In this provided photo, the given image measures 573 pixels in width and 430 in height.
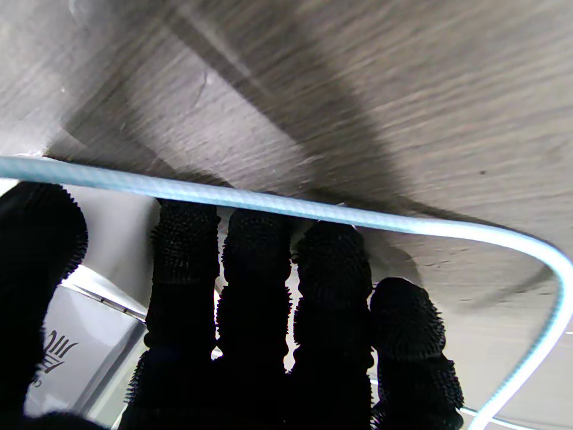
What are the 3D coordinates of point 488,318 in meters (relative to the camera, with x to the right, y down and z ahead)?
(0.068, 0.035, 0.118)

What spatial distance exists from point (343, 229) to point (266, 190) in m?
0.023

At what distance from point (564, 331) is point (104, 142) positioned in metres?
0.150

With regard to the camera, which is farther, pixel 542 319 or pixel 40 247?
pixel 542 319

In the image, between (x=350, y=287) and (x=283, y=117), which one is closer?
(x=283, y=117)

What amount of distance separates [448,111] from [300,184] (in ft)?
0.114

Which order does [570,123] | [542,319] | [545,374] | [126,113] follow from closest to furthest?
[570,123]
[126,113]
[542,319]
[545,374]

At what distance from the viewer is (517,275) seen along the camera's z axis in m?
0.090

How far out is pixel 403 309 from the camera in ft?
0.301

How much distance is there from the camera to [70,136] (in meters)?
0.088

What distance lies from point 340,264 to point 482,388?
18.1 centimetres

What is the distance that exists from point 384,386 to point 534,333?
0.060 meters

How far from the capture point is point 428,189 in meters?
0.071

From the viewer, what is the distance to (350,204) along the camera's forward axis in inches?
3.23

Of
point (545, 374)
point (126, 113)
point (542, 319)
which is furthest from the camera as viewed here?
point (545, 374)

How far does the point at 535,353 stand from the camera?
12.8 centimetres

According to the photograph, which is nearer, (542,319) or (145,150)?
(145,150)

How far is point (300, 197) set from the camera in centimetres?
8.5

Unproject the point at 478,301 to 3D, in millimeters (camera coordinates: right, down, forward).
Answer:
(60, 27, 109)

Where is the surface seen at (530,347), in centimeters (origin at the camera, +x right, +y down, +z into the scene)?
(8.8, 4.9, 12.7)

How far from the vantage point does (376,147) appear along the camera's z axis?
2.54 inches

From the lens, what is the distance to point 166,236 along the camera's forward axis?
0.092 metres

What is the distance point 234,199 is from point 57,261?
4.2 cm
